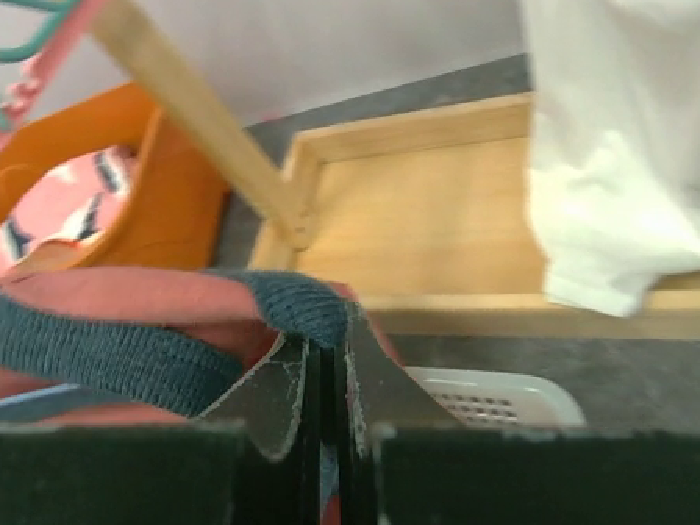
Where along the depth axis is the spot at pixel x=533, y=388, counting from the camera?

391 millimetres

Estimate how far the spot at pixel x=536, y=372 lies from the spot at pixel x=450, y=8 in the physical scene.

416 millimetres

distance camera the spot at pixel x=532, y=7

439 millimetres

What is the distance between the camera and the spot at pixel x=149, y=391?

149 millimetres

The spot at pixel x=310, y=103 is how far from the camera?

836 millimetres

Check whether the distance from the camera to the spot at pixel x=375, y=25 exceeds 300 millimetres. (Y/N)

Y

